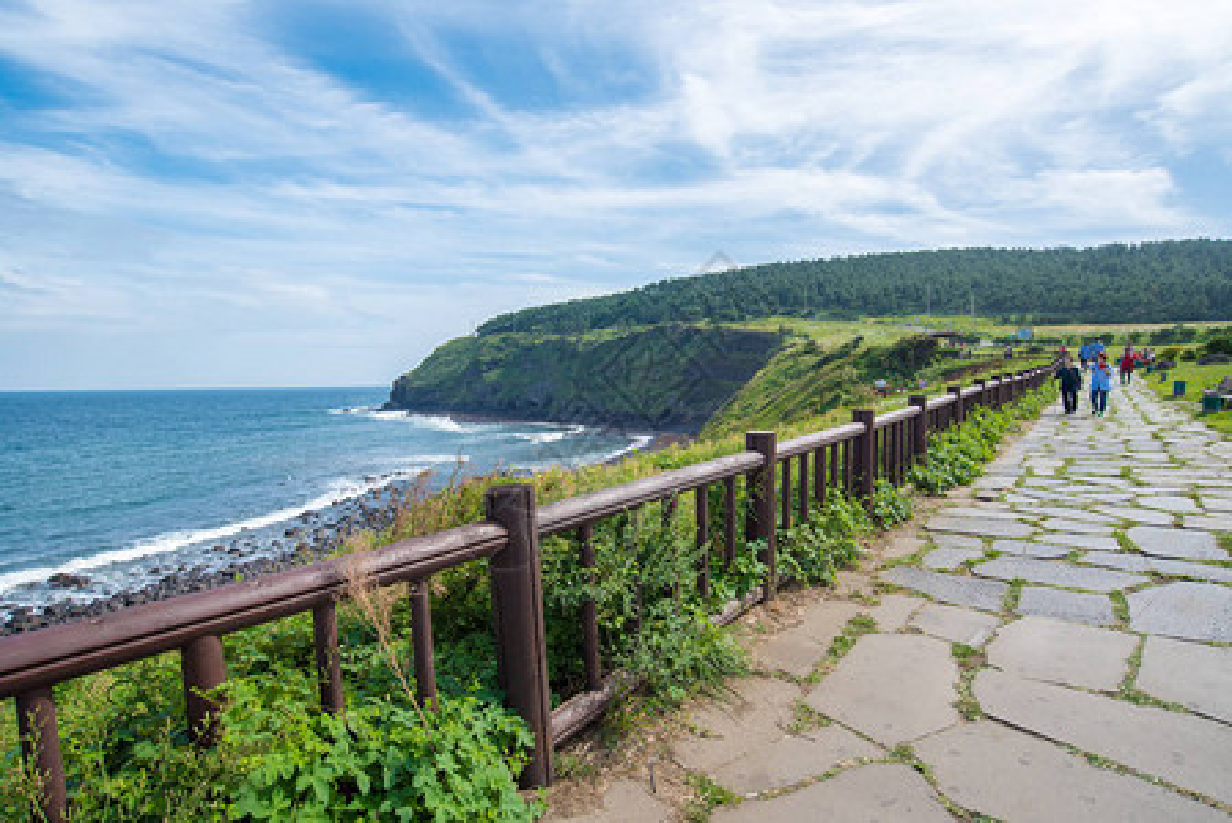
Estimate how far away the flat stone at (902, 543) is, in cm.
527.1
